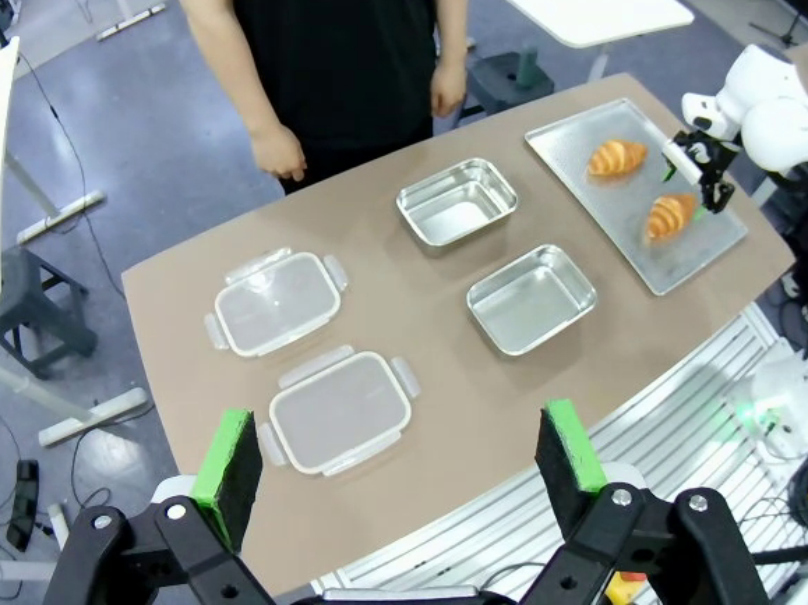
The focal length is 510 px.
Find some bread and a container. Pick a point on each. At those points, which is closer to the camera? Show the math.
Bread: at (617, 158), depth ≈ 88.7 cm
Container: at (530, 299), depth ≈ 79.2 cm
Depths: 79.2 < 88.7
Closer: container
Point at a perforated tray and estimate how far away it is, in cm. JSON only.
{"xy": [620, 204], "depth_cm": 88.7}
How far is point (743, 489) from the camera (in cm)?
75.0
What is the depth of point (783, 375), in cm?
75.2
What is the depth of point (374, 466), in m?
0.671
